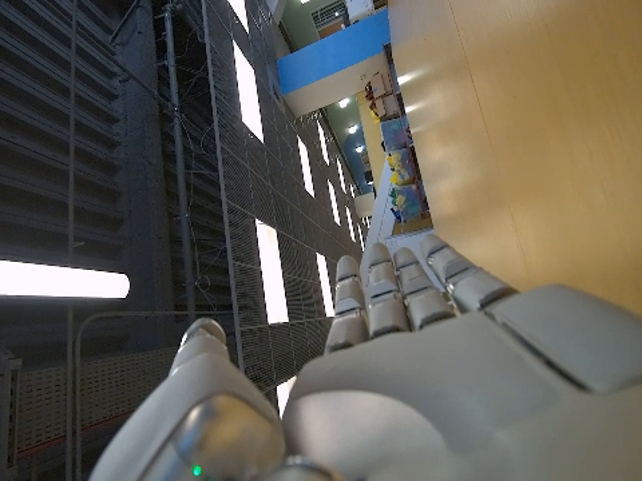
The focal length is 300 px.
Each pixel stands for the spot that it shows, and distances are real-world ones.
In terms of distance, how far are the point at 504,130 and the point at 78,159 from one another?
332.6cm

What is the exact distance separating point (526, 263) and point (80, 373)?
6.977ft

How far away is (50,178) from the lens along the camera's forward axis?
2282mm

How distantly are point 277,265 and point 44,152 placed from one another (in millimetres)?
2349

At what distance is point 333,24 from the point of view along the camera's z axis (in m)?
5.193

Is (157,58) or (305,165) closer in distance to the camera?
(157,58)

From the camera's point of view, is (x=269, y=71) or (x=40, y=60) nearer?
(x=40, y=60)

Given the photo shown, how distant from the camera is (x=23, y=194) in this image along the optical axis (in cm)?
207.8

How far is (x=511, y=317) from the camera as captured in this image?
66mm

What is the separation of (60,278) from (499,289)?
6.253 feet

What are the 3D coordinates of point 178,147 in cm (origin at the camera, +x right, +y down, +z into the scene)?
(-156.3, -92.5, 319.6)

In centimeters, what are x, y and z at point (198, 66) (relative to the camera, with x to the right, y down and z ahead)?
(-151.7, -196.3, 366.3)

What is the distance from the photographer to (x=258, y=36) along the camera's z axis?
4309 mm

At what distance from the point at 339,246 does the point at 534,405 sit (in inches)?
198.36

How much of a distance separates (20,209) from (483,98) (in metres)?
2.912

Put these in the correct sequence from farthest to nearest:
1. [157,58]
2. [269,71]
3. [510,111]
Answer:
[269,71] → [157,58] → [510,111]

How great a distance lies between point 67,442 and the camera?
4.661 feet

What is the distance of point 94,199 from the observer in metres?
2.594

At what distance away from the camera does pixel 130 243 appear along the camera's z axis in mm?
2755

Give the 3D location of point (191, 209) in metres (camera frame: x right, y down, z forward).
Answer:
(-1.446, -0.315, 3.239)

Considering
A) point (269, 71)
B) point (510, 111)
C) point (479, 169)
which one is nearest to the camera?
point (510, 111)

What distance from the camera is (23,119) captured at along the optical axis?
2.160m
